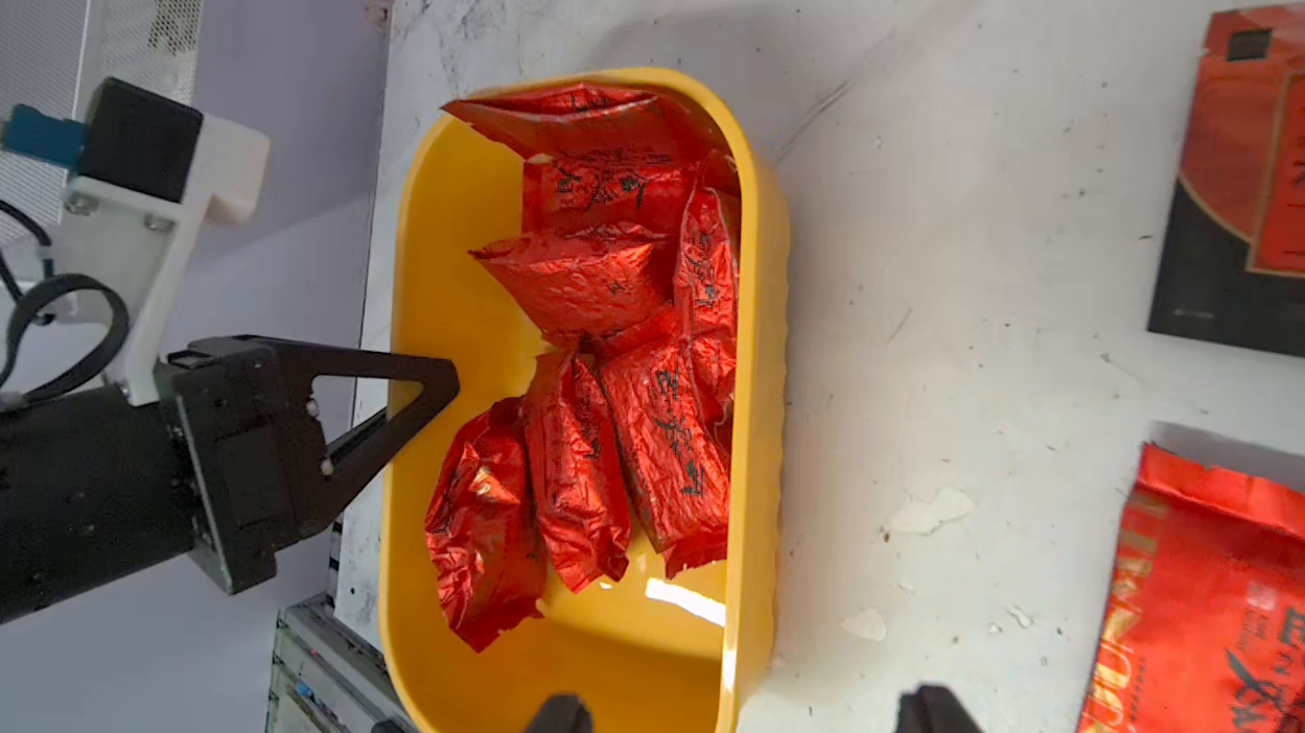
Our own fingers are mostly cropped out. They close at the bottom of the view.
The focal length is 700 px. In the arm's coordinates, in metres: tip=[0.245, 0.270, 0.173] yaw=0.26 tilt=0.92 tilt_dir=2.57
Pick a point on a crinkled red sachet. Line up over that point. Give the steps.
Crinkled red sachet: pixel (484, 548)
Going straight down, the gripper lands at: (1090, 579)
Gap right in the image ≈ -0.204 m
Gap up in the image ≈ -0.003 m
Image right, in the arm's axes = (cos(yaw), sin(yaw)) = (cos(0.26), sin(0.26)) = (0.966, 0.257)
Image up, in the arm's axes = (-sin(yaw), cos(yaw)) = (-0.257, 0.966)
Move = gap right × image right + gap up × image up = -0.204 × (0.966, 0.257) + (-0.003) × (-0.257, 0.966) = (-0.196, -0.055) m
Target = tip + move = (0.245, 0.270) + (-0.196, -0.055) = (0.049, 0.215) m
Distance to move = √((-0.196)² + (-0.055)²) = 0.204 m
Lined up to begin with (within 0.02 m)? 0.204 ≥ 0.02, so no
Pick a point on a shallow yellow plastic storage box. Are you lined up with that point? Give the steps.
Shallow yellow plastic storage box: pixel (658, 648)
Going straight down, the gripper lands at: (1090, 579)
Gap right in the image ≈ -0.173 m
Gap up in the image ≈ -0.045 m
Image right, in the arm's axes = (cos(yaw), sin(yaw)) = (cos(0.26), sin(0.26)) = (0.966, 0.257)
Image up, in the arm's axes = (-sin(yaw), cos(yaw)) = (-0.257, 0.966)
Move = gap right × image right + gap up × image up = -0.173 × (0.966, 0.257) + (-0.045) × (-0.257, 0.966) = (-0.156, -0.088) m
Target = tip + move = (0.245, 0.270) + (-0.156, -0.088) = (0.089, 0.182) m
Distance to move = √((-0.156)² + (-0.088)²) = 0.179 m
Lined up (within 0.02 m)? 0.179 ≥ 0.02, so no
